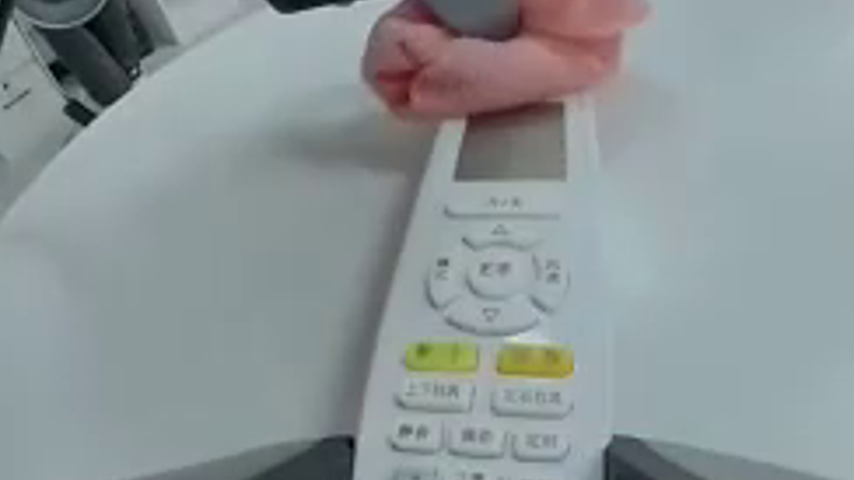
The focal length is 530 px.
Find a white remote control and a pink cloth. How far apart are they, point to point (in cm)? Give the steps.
White remote control: pixel (484, 422), depth ~ 10.6 cm
Pink cloth: pixel (432, 75), depth ~ 17.7 cm
Gap across the image ~ 9.0 cm
Depth gap = 17.7 - 10.6 = 7.1 cm
Total distance = sqrt(gap across the image**2 + depth gap**2) = sqrt(9.0**2 + 7.1**2) = 11.5 cm
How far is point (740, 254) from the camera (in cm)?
14.6
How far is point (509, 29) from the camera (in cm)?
18.1
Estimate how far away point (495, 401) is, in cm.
10.8
